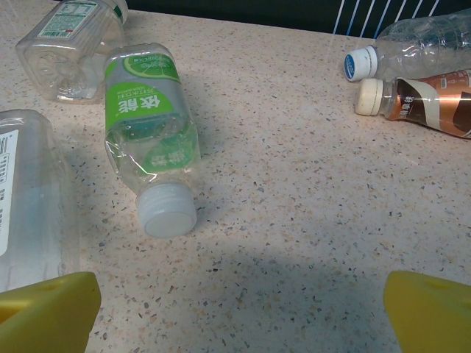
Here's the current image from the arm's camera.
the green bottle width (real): 5.7 cm.
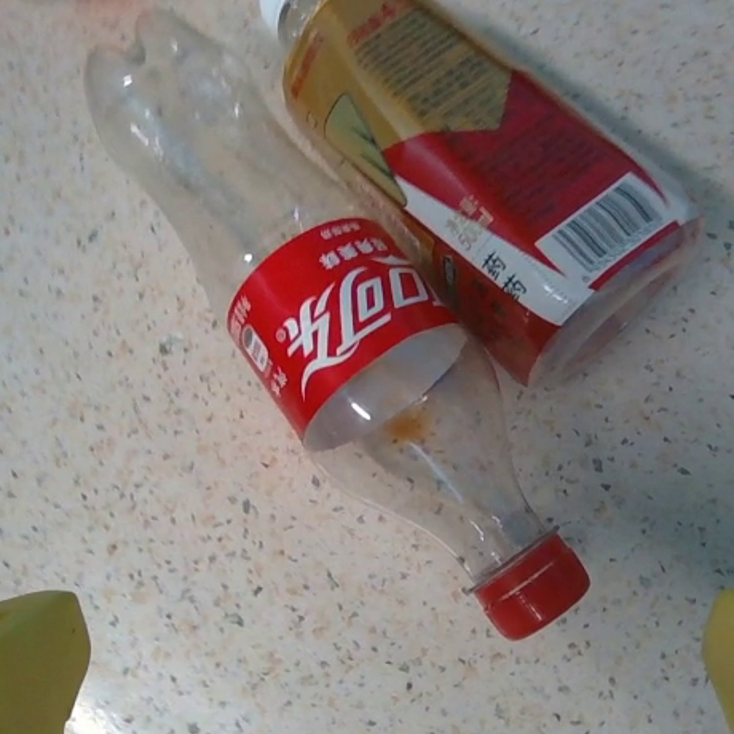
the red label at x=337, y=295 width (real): 5.5 cm.
